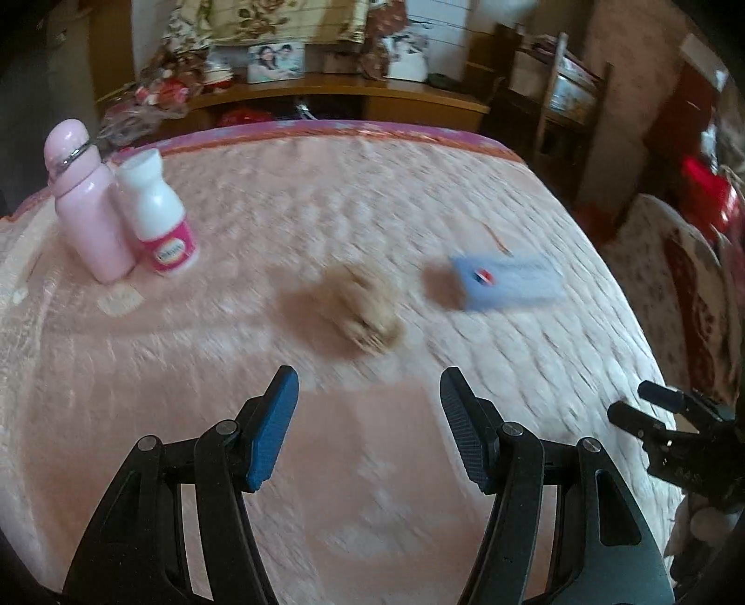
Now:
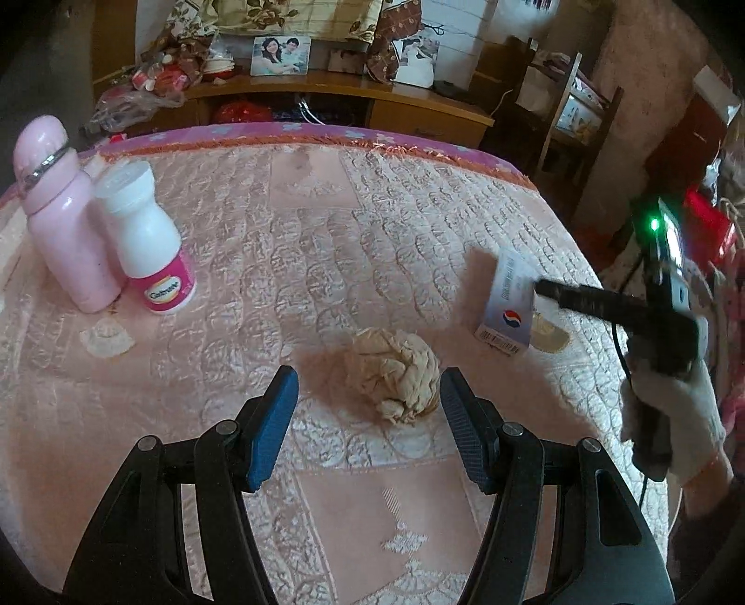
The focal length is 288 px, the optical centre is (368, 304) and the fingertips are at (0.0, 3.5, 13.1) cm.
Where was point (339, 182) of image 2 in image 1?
[325, 164]
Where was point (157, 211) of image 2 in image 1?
[164, 186]
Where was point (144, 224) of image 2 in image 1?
[153, 196]
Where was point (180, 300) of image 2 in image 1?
[184, 261]
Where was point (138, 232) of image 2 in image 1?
[148, 203]
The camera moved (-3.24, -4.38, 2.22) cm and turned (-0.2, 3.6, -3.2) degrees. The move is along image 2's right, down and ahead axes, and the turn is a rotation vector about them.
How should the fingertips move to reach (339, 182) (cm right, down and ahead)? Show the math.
In image 1: (325, 164)
Lens distortion: small
With the camera's turn undone = (325, 164) rotated by (0.2, -3.6, 3.2) degrees = (314, 159)
Shift in x = 314 − 339 = -25 px
Pixels from centre = 314 − 368 = -54 px
Depth = (focal length × move right − pixels from centre × move ahead) / shift = (288 × (-3.24) − (-54) × 2.22) / (-25) = (-933.12 − (-119.88)) / (-25) = -813.24 / (-25) = 32.5 cm
Right of the camera ≈ -3.6 cm
Down from the camera ≈ -14.8 cm
Offset = (right, down, depth) − fingertips = (-3.6, -14.8, 32.5) − (0.0, 3.5, 13.1) = (-3.6, -18.3, 19.4) cm
Between the fingers? no
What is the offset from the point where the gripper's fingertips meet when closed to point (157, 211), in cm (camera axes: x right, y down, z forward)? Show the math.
In image 1: (164, 186)
Lens distortion: too large to triangulate
Estimated depth ≈ 13.4 cm
Right of the camera ≈ -12.9 cm
Down from the camera ≈ -5.7 cm
Offset = (right, down, depth) − fingertips = (-12.9, -5.7, 13.4) − (0.0, 3.5, 13.1) = (-12.9, -9.2, 0.3) cm
Between the fingers? no
